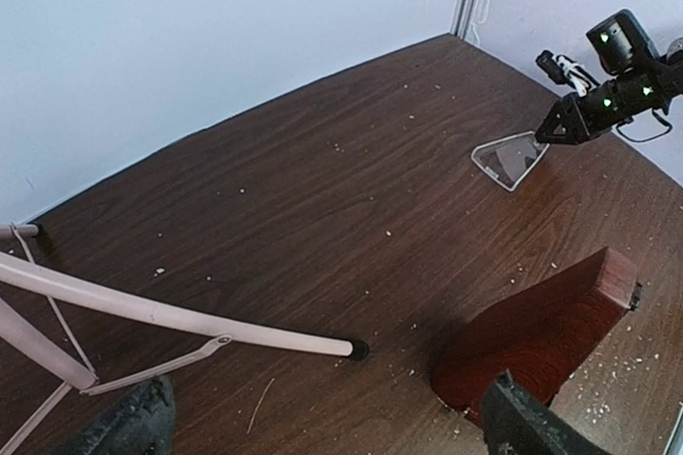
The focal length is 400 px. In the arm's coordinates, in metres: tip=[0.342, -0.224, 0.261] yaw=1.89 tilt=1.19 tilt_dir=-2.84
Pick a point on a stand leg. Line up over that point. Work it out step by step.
Stand leg: pixel (32, 277)
Going straight down, the gripper lands: below the image
Offset right in the image ≈ -0.140 m
Offset up in the image ≈ 0.052 m
Image right, in the arm's axes = (cos(yaw), sin(yaw)) = (cos(1.89), sin(1.89)) = (-0.314, 0.949)
Image up, in the arm's axes = (-sin(yaw), cos(yaw)) = (-0.949, -0.314)
Move = offset right × image right + offset up × image up = -0.140 × (-0.314, 0.949) + 0.052 × (-0.949, -0.314) = (-0.005, -0.149) m
Target = tip + move = (0.342, -0.224) + (-0.005, -0.149) = (0.337, -0.373) m
Length of the move = √((-0.005)² + (-0.149)²) = 0.149 m
Already lined up (within 0.02 m)? 0.149 ≥ 0.02, so no
